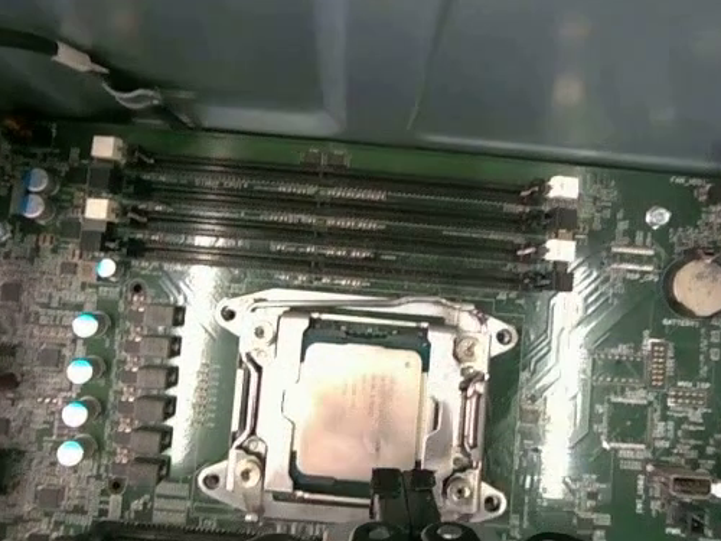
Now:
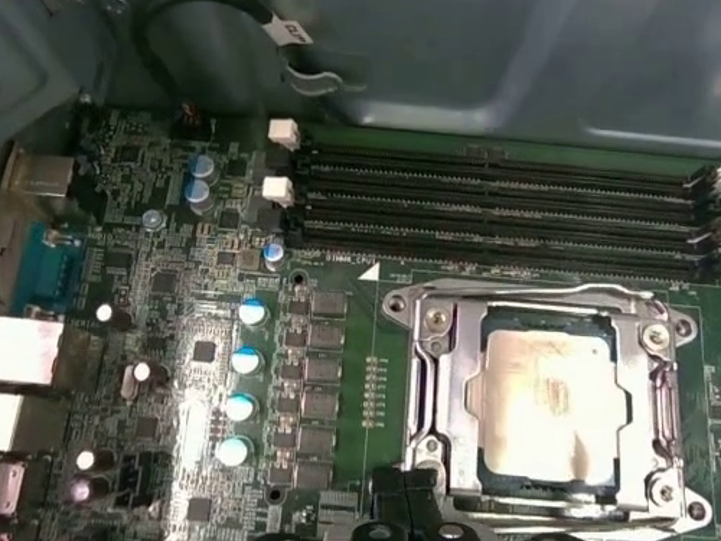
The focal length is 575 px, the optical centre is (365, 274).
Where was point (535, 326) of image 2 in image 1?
[356, 337]
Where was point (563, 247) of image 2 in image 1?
[394, 257]
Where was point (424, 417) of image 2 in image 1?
[246, 421]
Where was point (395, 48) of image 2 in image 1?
[201, 71]
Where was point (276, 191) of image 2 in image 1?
[96, 213]
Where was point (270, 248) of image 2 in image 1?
[101, 264]
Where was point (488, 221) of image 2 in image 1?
[320, 233]
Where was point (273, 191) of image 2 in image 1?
[94, 213]
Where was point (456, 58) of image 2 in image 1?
[265, 80]
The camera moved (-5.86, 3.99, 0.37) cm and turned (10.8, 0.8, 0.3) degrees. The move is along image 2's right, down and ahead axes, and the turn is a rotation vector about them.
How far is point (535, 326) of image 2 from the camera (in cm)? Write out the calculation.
In image 1: (356, 337)
Lens distortion: small
Corrected for the turn = (356, 337) rotated by (-10.8, -0.8, -0.3) degrees = (348, 450)
Shift in x = 348 - 535 = -187 px
Pixels from centre = 348 - 365 = -17 px
Depth = (focal length * move right - pixels from centre * move ahead) / shift = (575 * (-5.86) - (-17) * 0.37) / (-187) = (-3369.5 - (-6.29)) / (-187) = -3363.21 / (-187) = 18.0 cm
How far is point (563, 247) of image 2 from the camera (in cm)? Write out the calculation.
In image 1: (394, 257)
Lens distortion: small
Corrected for the turn = (394, 257) rotated by (-10.8, -0.8, -0.3) degrees = (386, 366)
Shift in x = 386 - 563 = -177 px
Pixels from centre = 386 - 365 = 21 px
Depth = (focal length * move right - pixels from centre * move ahead) / shift = (575 * (-5.86) - 21 * 0.37) / (-177) = (-3369.5 - 7.77) / (-177) = -3377.27 / (-177) = 19.1 cm
